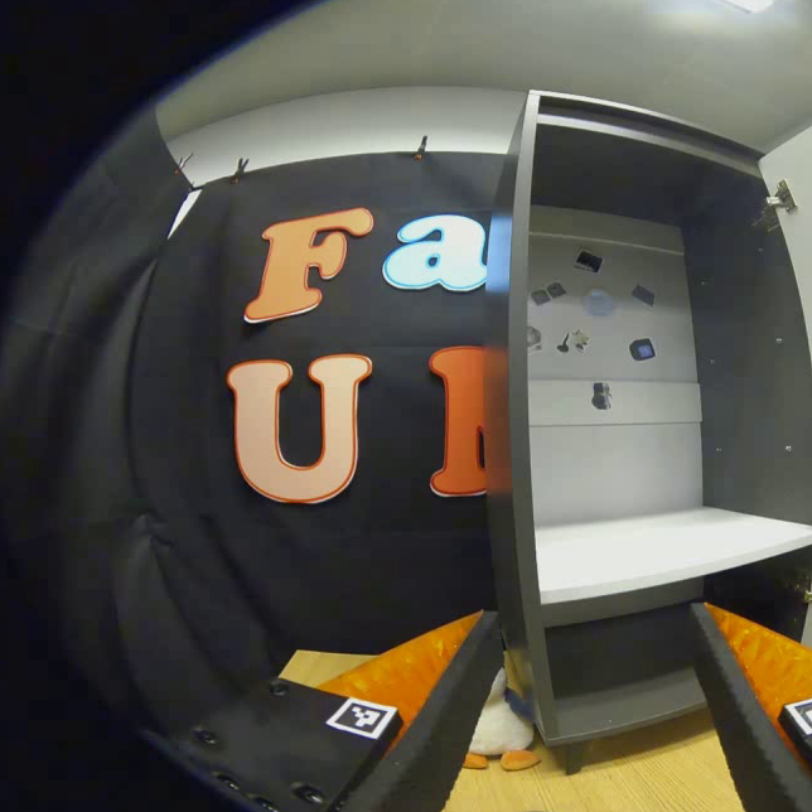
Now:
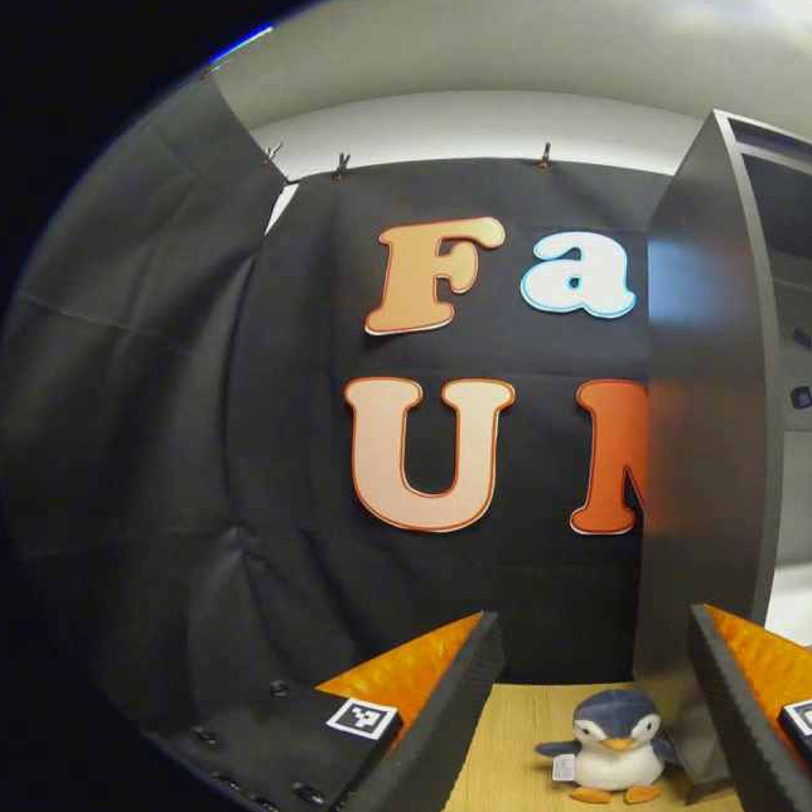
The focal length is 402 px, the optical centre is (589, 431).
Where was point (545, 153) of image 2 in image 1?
[422, 145]
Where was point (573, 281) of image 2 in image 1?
[431, 260]
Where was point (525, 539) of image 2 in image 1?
[388, 504]
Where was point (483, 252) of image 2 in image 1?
[352, 240]
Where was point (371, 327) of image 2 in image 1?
[249, 315]
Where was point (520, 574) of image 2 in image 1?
[388, 540]
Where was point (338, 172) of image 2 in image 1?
[236, 176]
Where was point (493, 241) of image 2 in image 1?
[362, 229]
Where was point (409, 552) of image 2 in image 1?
[290, 526]
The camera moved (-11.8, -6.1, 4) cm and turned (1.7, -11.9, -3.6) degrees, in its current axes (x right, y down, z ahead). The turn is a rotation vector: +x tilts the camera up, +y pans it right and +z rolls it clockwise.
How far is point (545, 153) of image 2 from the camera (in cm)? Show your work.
In image 1: (422, 145)
Lens distortion: too large to triangulate
Depth by eye ≈ 83.7 cm
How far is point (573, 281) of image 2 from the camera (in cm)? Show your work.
In image 1: (431, 260)
Lens distortion: too large to triangulate
Depth by eye ≈ 77.0 cm
